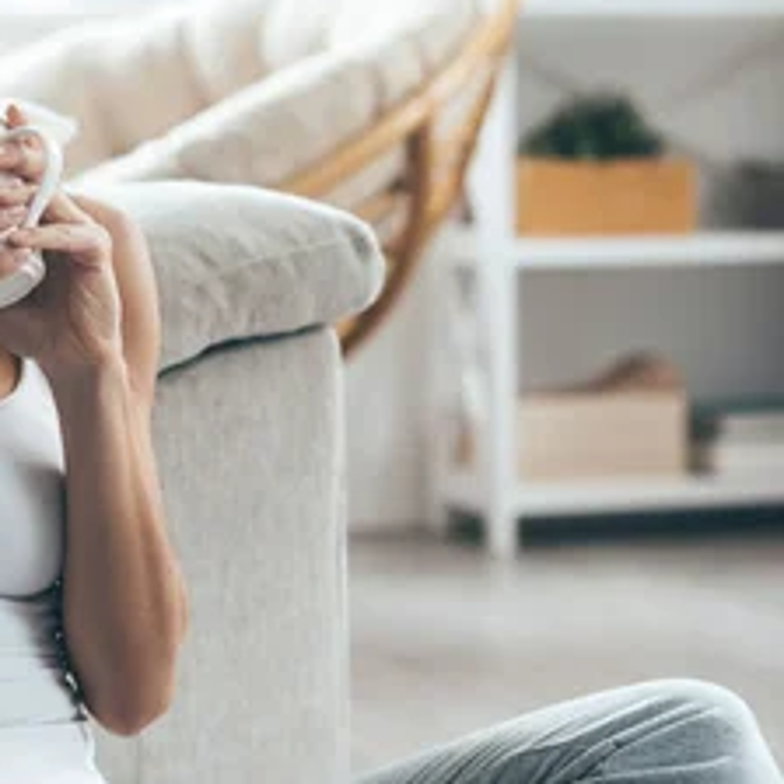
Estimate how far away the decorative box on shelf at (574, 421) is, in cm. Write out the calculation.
Endpoints: (459, 432), (689, 417)
Actual size: about 36.8 cm
Apparent size = sqrt((689 - 459)^2 + (432 - 417)^2) = 230 px
Focal length: about 2730 px
Depth = focal length * actual size / apparent size = 2730 * 36.8 / 230 = 436.8 cm
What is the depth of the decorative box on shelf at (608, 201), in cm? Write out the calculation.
Endpoints: (515, 197), (699, 196)
Actual size: about 29.0 cm
Apparent size = sqrt((699 - 515)^2 + (197 - 196)^2) = 184 px
Depth = focal length * actual size / apparent size = 2730 * 29.0 / 184 = 430.3 cm
